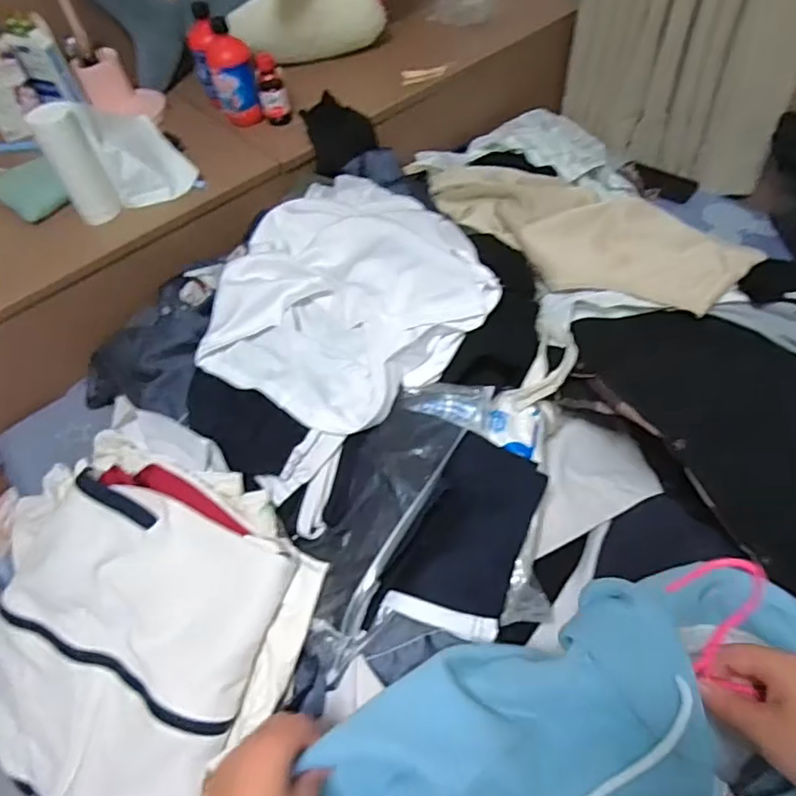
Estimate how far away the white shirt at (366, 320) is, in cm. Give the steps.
Edges: (423, 206), (272, 403)
Real size ≈ 31.4 cm
Size in the image = √((423 − 272)² + (403 − 206)²) = 248 px
Focal length ≈ 580 px
Depth = focal length × real size ÷ size in the image = 580 × 31.4 ÷ 248 = 73.4 cm
